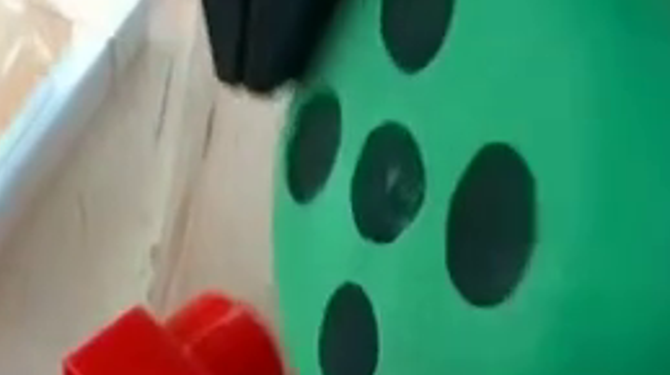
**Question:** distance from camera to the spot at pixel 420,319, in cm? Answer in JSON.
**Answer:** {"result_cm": 10}

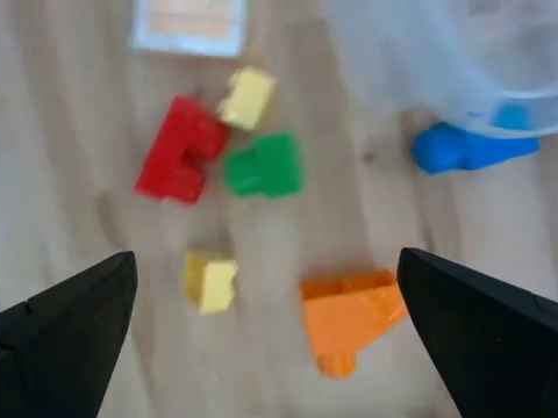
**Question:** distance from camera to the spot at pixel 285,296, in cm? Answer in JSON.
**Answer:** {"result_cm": 26}

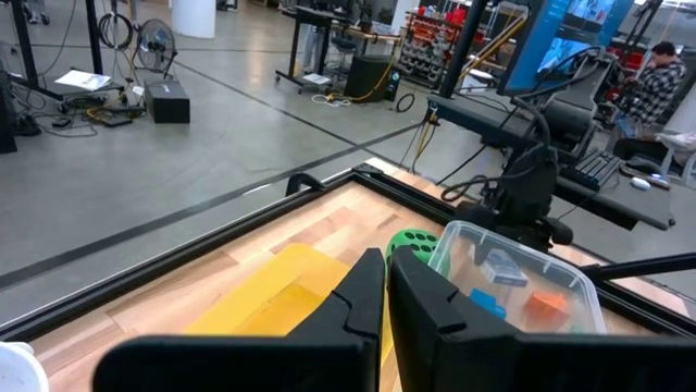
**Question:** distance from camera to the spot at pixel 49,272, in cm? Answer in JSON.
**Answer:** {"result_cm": 153}

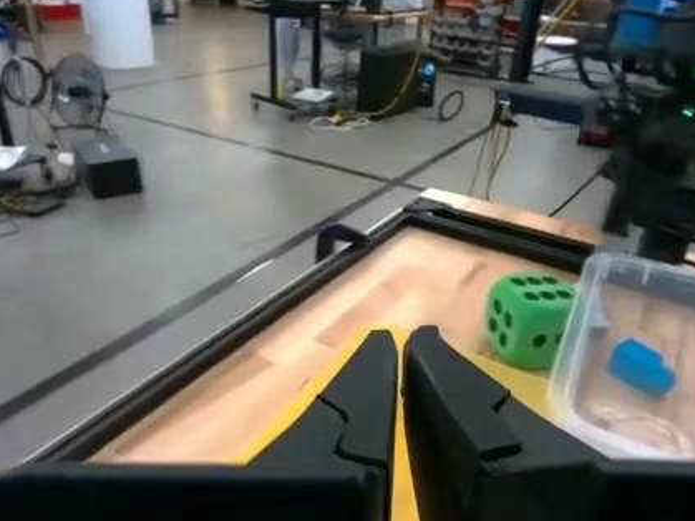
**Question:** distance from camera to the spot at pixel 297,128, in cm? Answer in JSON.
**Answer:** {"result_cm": 462}

